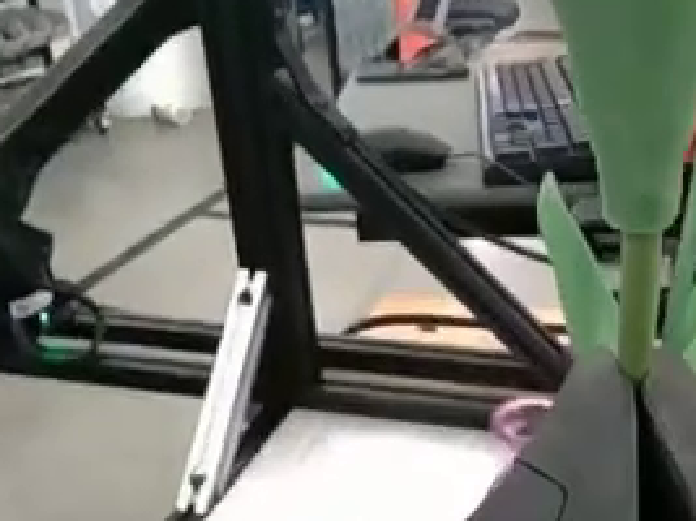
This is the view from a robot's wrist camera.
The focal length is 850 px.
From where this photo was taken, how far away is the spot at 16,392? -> 227.8 cm, roughly.
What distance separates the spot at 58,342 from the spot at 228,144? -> My estimate is 25.2 cm.
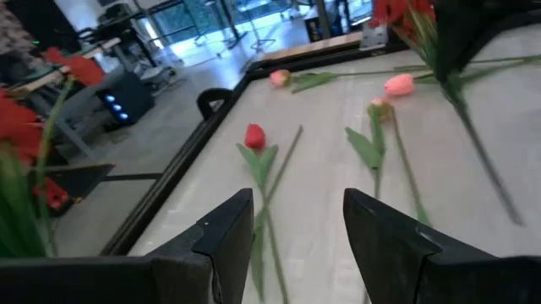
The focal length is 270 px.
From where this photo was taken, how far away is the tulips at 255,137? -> 43.7 cm, roughly.
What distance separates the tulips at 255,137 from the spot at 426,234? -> My estimate is 37.9 cm.
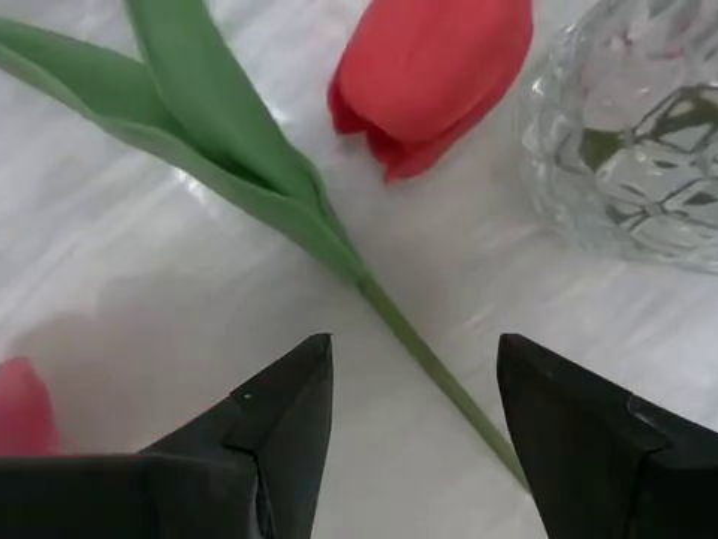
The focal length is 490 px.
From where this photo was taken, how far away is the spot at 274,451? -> 6.4 cm, roughly.
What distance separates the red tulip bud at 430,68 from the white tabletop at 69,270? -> My estimate is 8.6 cm.
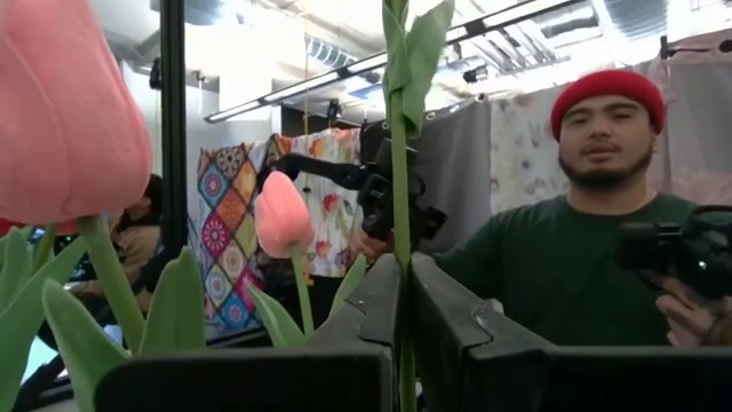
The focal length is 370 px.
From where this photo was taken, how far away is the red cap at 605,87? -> 68.1 cm, roughly.
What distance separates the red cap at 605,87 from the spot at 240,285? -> My estimate is 314.4 cm.
